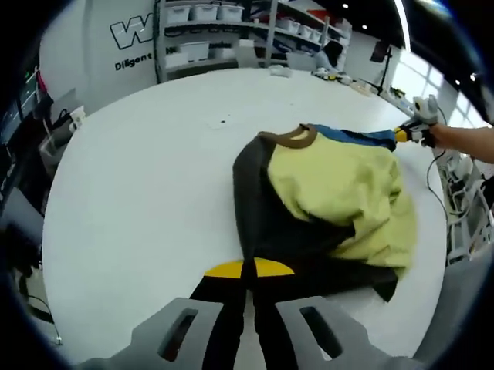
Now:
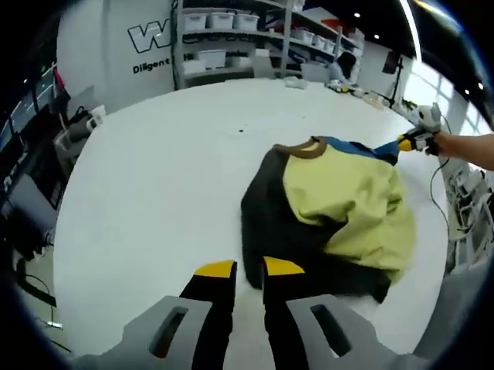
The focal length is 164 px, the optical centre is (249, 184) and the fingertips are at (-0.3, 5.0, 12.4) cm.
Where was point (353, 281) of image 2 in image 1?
[360, 280]
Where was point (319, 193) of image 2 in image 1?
[313, 186]
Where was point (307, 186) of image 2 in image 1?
[298, 177]
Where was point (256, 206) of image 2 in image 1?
[244, 202]
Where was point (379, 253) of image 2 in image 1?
[386, 252]
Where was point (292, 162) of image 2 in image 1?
[279, 151]
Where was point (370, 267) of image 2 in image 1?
[378, 266]
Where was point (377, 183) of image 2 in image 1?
[378, 176]
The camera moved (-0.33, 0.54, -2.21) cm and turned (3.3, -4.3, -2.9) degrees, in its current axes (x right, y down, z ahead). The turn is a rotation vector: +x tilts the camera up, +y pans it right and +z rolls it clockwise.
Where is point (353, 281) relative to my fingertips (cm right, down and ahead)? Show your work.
Match in image 1: (360, 280)
Lens distortion: too large to triangulate
Estimated depth ~ 13.2 cm
Right of the camera ~ 11.6 cm
Down from the camera ~ 10.9 cm
From the fingertips = (right, down, depth) - fingertips = (11.6, 10.9, 13.2) - (-0.3, 5.0, 12.4) = (11.9, 5.9, 0.8) cm
Between the fingers? no
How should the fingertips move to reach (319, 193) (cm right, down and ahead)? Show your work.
Match in image 1: (313, 186)
Lens distortion: small
Corrected for the turn = (313, 186) rotated by (-3.3, 4.3, 2.9) degrees = (327, 199)
Parallax in x = 327 - 319 = 8 px, too small to triangulate
Estimated depth ~ 22.8 cm
Right of the camera ~ 10.4 cm
Down from the camera ~ 1.5 cm
From the fingertips = (right, down, depth) - fingertips = (10.4, 1.5, 22.8) - (-0.3, 5.0, 12.4) = (10.7, -3.5, 10.4) cm
Between the fingers? no
